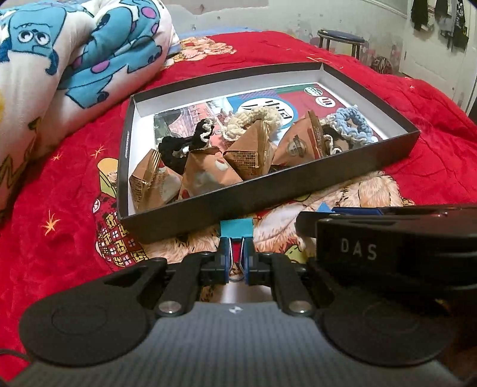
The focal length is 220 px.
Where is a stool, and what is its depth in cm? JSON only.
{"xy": [340, 39], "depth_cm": 93.2}
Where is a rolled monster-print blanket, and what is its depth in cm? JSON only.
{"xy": [74, 59], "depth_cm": 26.1}
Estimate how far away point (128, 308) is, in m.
0.05
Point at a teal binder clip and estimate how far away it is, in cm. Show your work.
Location: (236, 227)
Endpoints: (220, 229), (253, 227)
Size in pixels = sqrt((253 - 220)^2 + (229 - 227)^2) = 33 px
Physical size: about 2.5 cm
Distance from the camera = focal length * physical size / size in pixels = 220 * 2.5 / 33 = 16.7 cm
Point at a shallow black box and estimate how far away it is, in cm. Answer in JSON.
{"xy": [208, 208], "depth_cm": 16.0}
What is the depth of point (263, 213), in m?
0.18
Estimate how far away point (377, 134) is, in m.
0.23
